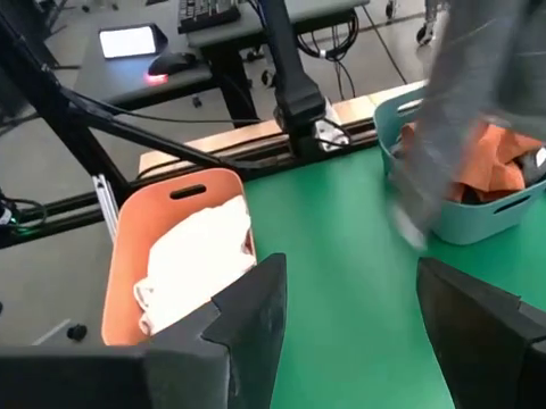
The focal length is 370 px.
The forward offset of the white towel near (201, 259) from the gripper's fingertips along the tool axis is 360 millimeters.
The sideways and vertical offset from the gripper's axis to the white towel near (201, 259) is 175 millimeters to the left and 194 millimeters down.
